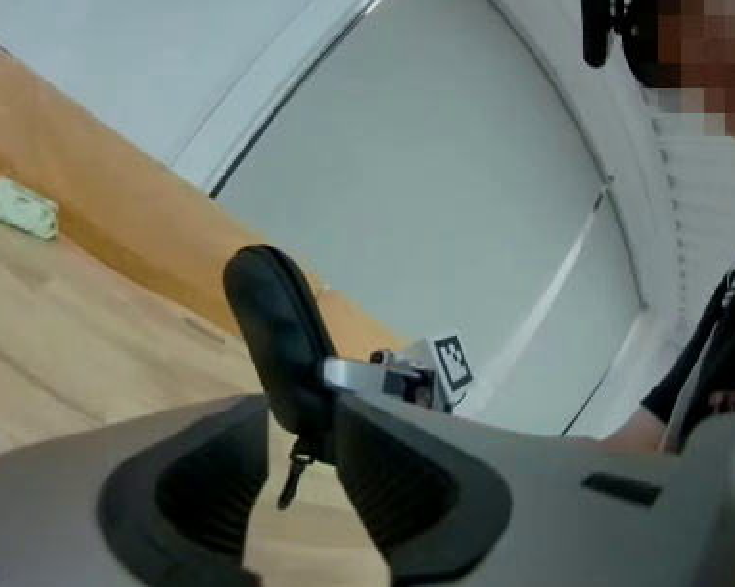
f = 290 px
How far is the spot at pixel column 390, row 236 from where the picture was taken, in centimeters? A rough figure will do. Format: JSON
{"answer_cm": 108}
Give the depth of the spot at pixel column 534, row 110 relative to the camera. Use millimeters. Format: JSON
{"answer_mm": 1243}
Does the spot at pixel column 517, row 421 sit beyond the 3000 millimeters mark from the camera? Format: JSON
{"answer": false}
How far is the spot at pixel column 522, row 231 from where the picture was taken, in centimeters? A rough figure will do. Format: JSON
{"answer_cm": 141}
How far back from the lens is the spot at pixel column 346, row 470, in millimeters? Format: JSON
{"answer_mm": 111}
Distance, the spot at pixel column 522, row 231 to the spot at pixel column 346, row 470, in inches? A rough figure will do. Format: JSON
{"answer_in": 62}
